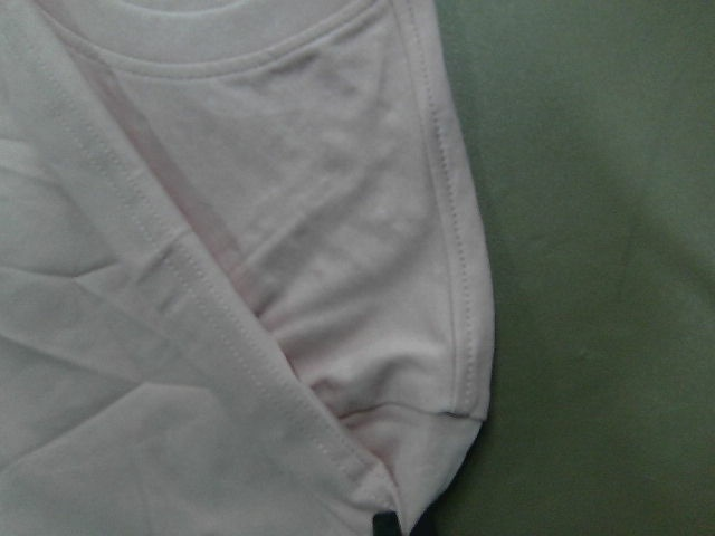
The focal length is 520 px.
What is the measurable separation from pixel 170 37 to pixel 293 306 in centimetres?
9.3

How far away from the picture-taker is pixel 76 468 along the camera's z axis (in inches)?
6.78

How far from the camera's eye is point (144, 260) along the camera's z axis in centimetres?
16.6

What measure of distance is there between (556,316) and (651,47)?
0.08 meters

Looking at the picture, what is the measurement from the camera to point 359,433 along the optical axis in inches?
6.17

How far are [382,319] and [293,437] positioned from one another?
0.146 feet

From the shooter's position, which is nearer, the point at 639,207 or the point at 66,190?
the point at 639,207

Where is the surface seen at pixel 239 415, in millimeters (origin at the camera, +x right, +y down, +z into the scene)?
(-37, 47, 162)

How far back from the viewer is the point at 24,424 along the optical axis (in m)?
0.17

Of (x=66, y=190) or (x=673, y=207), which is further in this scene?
(x=66, y=190)

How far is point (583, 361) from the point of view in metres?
0.15

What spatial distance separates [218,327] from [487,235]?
0.09 m

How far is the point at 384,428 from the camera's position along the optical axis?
0.510 ft

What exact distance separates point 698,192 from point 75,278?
0.19 m

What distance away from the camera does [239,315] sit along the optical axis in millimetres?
161

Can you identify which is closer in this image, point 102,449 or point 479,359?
point 479,359

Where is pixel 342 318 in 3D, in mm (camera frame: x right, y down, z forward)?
(-5, 16, 158)

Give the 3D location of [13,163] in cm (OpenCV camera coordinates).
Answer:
(-11.4, -3.4, 17.1)

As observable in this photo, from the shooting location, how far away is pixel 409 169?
155 millimetres

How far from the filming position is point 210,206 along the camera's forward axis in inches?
6.42

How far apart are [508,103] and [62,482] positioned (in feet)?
0.62
